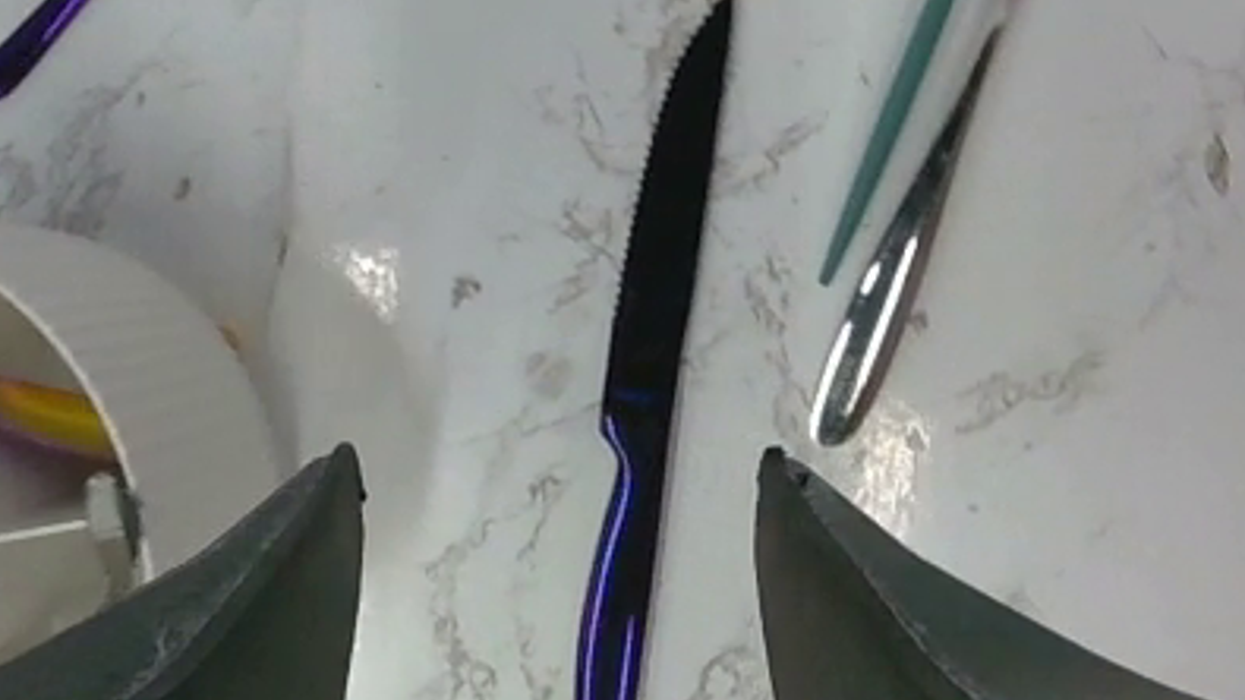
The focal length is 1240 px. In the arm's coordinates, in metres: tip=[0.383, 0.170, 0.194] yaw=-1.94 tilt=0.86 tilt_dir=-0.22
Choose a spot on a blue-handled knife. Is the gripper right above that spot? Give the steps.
Blue-handled knife: pixel (657, 282)
Spot straight below the gripper: (669, 383)
Error right in the image ≈ -0.003 m
Error up in the image ≈ 0.027 m
Image right, in the arm's axes = (cos(yaw), sin(yaw)) = (cos(-1.94), sin(-1.94)) = (-0.361, -0.933)
Image up, in the arm's axes = (-sin(yaw), cos(yaw)) = (0.933, -0.361)
Move = error right × image right + error up × image up = -0.003 × (-0.361, -0.933) + 0.027 × (0.933, -0.361) = (0.026, -0.007) m
New position = tip + move = (0.383, 0.170) + (0.026, -0.007) = (0.409, 0.163) m
Length of the move = √(0.026² + (-0.007)²) = 0.027 m
Lined up (within 0.02 m)? 0.027 ≥ 0.02, so no
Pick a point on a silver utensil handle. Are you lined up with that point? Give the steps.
Silver utensil handle: pixel (887, 288)
Spot straight below the gripper: (669, 383)
Error right in the image ≈ 0.055 m
Error up in the image ≈ 0.024 m
Image right, in the arm's axes = (cos(yaw), sin(yaw)) = (cos(-1.94), sin(-1.94)) = (-0.361, -0.933)
Image up, in the arm's axes = (-sin(yaw), cos(yaw)) = (0.933, -0.361)
Move = error right × image right + error up × image up = 0.055 × (-0.361, -0.933) + 0.024 × (0.933, -0.361) = (0.003, -0.060) m
New position = tip + move = (0.383, 0.170) + (0.003, -0.060) = (0.386, 0.110) m
Length of the move = √(0.003² + (-0.060)²) = 0.060 m
Lined up (within 0.02 m)? 0.060 ≥ 0.02, so no
